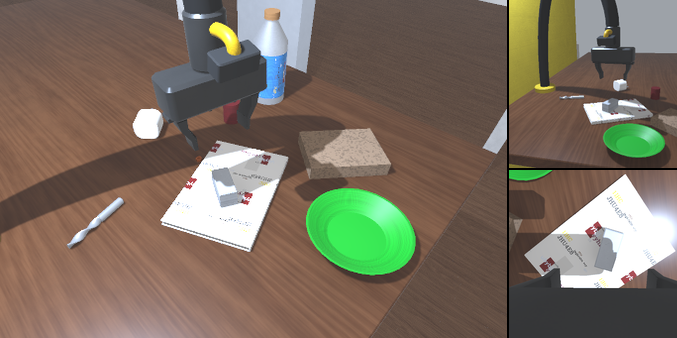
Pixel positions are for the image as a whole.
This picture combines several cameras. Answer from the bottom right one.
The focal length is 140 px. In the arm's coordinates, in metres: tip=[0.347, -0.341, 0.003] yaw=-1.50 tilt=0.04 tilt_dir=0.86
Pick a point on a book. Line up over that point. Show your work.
Book: pixel (586, 236)
Where the gripper would land: (605, 260)
Gap right in the image ≈ -0.029 m
Gap up in the image ≈ 0.029 m
Image right, in the arm's axes = (cos(yaw), sin(yaw)) = (cos(-1.50), sin(-1.50)) = (0.071, -0.997)
Image up, in the arm's axes = (-sin(yaw), cos(yaw)) = (0.997, 0.071)
Move = gap right × image right + gap up × image up = -0.029 × (0.071, -0.997) + 0.029 × (0.997, 0.071) = (0.027, 0.031) m
Target = tip + move = (0.347, -0.341) + (0.027, 0.031) = (0.374, -0.310) m
Length of the move = √(0.027² + 0.031²) = 0.041 m
Lined up before the move (within 0.02 m)? 0.041 ≥ 0.02, so no
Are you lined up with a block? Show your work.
Block: pixel (609, 249)
Where the gripper would land: (605, 260)
Gap right in the image ≈ 0.005 m
Gap up in the image ≈ 0.015 m
Image right, in the arm's axes = (cos(yaw), sin(yaw)) = (cos(-1.50), sin(-1.50)) = (0.071, -0.997)
Image up, in the arm's axes = (-sin(yaw), cos(yaw)) = (0.997, 0.071)
Move = gap right × image right + gap up × image up = 0.005 × (0.071, -0.997) + 0.015 × (0.997, 0.071) = (0.015, -0.004) m
Target = tip + move = (0.347, -0.341) + (0.015, -0.004) = (0.362, -0.345) m
Length of the move = √(0.015² + (-0.004)²) = 0.016 m
Lined up (within 0.02 m)? 0.016 < 0.02, so yes
